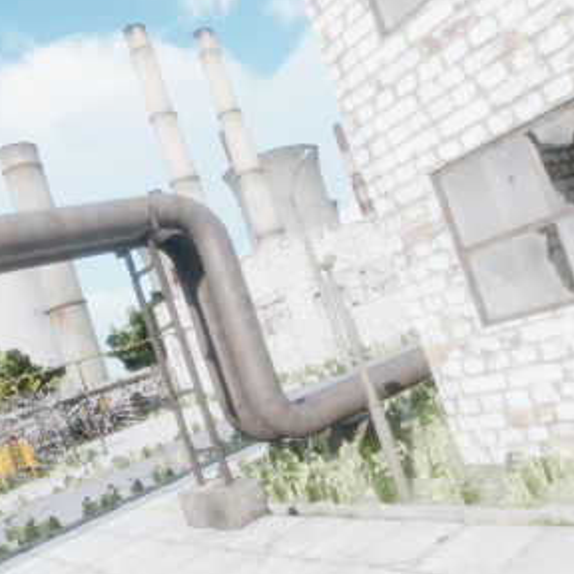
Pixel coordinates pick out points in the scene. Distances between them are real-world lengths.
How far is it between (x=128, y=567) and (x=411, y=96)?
8038 millimetres

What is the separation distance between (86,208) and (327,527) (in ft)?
18.7

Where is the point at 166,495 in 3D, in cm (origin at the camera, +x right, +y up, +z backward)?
(-259, -468, -1500)

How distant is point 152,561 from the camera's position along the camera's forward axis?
9.96 metres

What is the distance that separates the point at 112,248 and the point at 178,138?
160 feet

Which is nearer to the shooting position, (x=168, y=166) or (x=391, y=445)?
(x=391, y=445)

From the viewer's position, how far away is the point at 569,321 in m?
6.94

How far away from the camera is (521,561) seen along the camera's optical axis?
17.7 feet

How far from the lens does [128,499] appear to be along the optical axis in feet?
51.9

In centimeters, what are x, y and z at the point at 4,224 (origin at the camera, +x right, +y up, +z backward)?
(-372, 86, -919)

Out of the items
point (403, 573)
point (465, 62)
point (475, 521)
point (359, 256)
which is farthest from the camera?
point (359, 256)

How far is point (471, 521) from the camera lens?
258 inches

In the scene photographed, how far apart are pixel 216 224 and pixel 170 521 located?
5.57 metres

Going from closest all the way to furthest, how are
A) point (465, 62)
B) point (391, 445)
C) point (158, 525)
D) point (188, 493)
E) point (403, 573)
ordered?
point (403, 573), point (465, 62), point (391, 445), point (188, 493), point (158, 525)

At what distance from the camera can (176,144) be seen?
5764cm

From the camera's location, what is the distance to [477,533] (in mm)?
6345

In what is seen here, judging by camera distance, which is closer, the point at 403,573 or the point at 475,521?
the point at 403,573

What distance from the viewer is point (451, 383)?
858cm

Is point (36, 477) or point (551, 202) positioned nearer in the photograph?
point (551, 202)

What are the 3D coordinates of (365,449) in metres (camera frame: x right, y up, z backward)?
(1.45, -2.85, -11.20)

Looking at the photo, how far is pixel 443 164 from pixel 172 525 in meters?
8.05

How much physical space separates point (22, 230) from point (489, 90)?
647 cm

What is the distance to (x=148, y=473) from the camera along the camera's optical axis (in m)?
19.4
